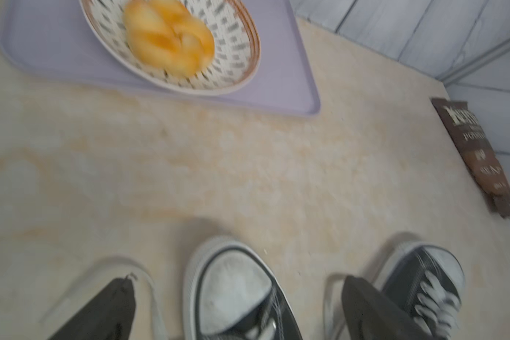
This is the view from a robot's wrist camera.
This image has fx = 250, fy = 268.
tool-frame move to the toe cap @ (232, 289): right 0.1 cm / down 9.6 cm / forward 6.4 cm
